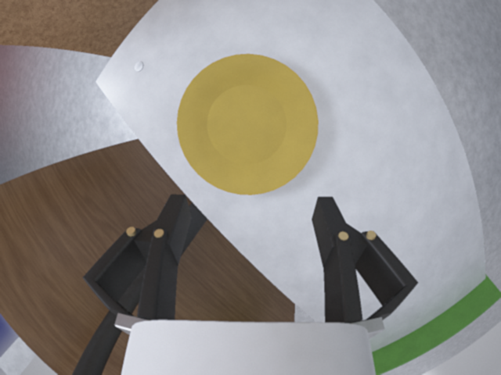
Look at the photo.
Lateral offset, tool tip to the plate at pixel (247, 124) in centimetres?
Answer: left by 0.9
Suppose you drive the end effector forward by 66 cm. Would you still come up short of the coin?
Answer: No
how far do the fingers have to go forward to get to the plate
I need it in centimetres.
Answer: 27.7
